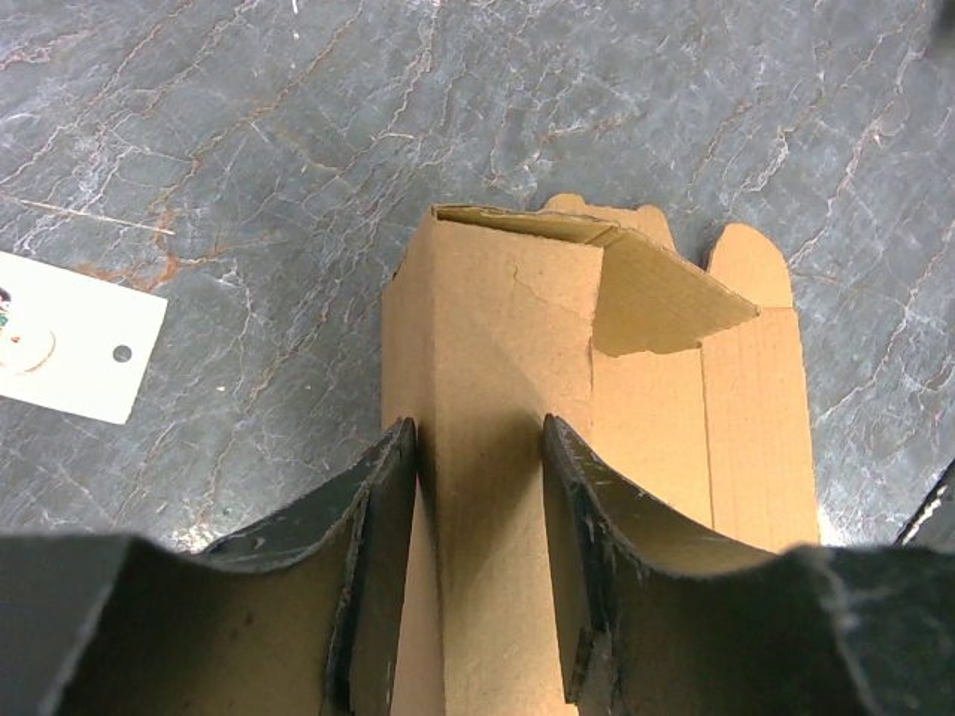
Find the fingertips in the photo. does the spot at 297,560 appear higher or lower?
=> The spot at 297,560 is lower in the photo.
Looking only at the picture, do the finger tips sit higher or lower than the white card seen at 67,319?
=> The finger tips are lower in the picture.
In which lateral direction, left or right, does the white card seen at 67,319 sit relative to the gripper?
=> I'd say left.
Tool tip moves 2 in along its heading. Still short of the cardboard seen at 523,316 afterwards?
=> No
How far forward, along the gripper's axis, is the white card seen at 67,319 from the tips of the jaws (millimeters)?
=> Looks like 52 mm.
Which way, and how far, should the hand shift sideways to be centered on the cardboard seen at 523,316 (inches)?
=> Something like 0.5 in to the right.
